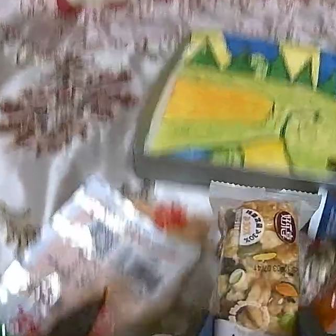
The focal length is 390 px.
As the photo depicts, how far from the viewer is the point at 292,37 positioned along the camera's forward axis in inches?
20.63

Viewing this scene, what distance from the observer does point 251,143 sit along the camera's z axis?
0.379 m

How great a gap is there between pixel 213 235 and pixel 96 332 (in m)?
0.114

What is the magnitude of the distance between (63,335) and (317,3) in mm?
550

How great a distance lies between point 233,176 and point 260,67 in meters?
0.218

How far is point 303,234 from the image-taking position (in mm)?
282

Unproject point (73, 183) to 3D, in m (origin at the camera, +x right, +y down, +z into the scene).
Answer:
(-0.079, 0.011, 0.320)

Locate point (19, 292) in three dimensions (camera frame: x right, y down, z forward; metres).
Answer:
(-0.094, 0.071, 0.220)

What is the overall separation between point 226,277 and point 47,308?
0.400ft

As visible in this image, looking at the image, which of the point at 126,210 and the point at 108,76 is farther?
the point at 108,76

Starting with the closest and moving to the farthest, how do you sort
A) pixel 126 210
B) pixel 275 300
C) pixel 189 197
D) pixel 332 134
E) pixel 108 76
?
1. pixel 275 300
2. pixel 126 210
3. pixel 189 197
4. pixel 332 134
5. pixel 108 76

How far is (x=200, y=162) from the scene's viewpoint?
324 millimetres

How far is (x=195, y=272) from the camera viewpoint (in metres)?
0.250

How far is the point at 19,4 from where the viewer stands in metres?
0.431

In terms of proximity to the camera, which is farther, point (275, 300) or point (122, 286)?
point (122, 286)

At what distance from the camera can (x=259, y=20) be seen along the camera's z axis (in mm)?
526

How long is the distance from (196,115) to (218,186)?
0.111 metres

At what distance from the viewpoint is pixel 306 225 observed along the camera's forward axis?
0.287 metres

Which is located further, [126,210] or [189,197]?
[189,197]

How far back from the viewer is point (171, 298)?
0.231m

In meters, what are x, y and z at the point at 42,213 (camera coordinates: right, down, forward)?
(-0.100, 0.032, 0.295)

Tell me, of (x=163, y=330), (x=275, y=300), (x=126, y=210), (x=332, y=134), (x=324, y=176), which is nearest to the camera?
(x=275, y=300)

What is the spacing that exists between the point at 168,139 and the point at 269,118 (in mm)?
114
